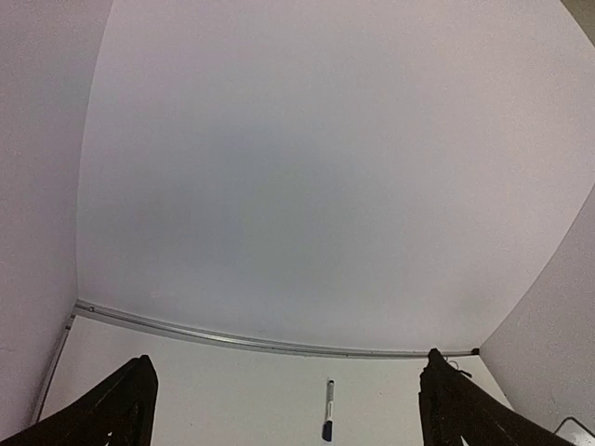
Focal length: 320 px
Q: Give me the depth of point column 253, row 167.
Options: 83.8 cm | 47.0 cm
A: 47.0 cm
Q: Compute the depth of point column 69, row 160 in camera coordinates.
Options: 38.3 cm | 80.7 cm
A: 38.3 cm
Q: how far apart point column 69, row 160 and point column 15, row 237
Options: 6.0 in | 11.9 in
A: 6.0 in
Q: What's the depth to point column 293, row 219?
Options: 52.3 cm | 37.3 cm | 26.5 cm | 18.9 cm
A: 52.3 cm
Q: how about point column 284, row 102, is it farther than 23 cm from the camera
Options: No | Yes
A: Yes
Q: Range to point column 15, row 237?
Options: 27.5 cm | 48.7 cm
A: 27.5 cm
